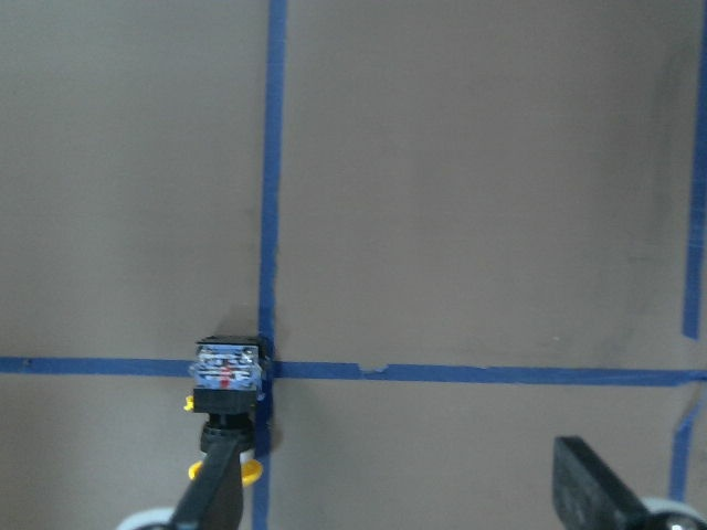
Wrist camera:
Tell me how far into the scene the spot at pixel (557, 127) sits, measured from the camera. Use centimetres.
28.6 cm.
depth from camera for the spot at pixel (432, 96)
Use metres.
0.287 m.
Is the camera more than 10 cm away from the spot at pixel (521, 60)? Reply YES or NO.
YES.
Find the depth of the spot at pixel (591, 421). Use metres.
0.294 m.
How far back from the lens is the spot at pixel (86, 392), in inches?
11.7 in.
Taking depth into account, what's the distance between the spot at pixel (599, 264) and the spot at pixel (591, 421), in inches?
3.6 in.
